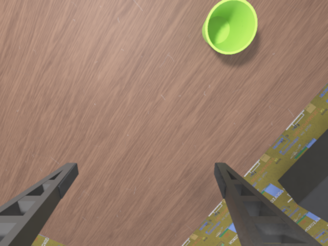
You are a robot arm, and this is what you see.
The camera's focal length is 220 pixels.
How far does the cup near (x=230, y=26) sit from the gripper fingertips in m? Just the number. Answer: 0.349
